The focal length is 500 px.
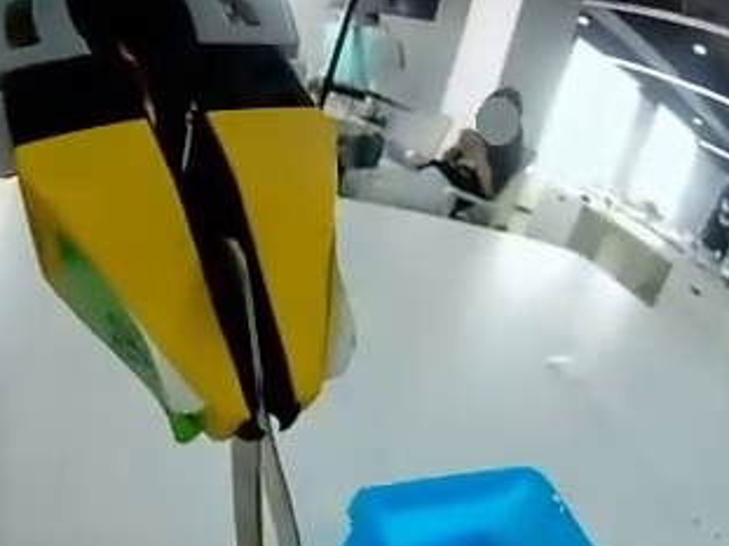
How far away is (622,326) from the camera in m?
0.77

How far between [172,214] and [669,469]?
0.51 m

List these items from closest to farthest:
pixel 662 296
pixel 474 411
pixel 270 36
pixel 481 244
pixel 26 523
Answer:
pixel 270 36 → pixel 26 523 → pixel 474 411 → pixel 481 244 → pixel 662 296

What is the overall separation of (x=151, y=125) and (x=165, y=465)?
0.21 metres

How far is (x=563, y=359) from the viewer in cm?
53.8

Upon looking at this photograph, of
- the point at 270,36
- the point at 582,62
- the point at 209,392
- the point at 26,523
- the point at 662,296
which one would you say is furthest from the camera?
the point at 582,62

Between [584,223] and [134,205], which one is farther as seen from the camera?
[584,223]

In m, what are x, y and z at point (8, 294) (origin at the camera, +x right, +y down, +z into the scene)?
(-0.277, 0.003, 0.319)

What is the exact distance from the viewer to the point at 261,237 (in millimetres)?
74

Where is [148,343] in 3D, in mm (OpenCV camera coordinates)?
(-29, 9, 63)

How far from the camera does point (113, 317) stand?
66 millimetres

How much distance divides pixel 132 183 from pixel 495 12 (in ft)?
14.78

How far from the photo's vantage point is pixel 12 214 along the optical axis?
0.45 metres

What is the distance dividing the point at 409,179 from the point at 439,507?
2.25 metres

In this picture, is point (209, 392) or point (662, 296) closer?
point (209, 392)

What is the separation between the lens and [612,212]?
9.738 ft

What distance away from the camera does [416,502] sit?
21.0cm

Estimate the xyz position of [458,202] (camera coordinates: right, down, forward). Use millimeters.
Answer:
(450, -346, 2344)

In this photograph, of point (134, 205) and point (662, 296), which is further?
point (662, 296)

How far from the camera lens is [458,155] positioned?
2.47 m

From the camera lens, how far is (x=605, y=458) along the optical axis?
382 millimetres

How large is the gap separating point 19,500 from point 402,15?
1.94 meters

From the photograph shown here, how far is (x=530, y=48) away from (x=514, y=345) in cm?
407.7
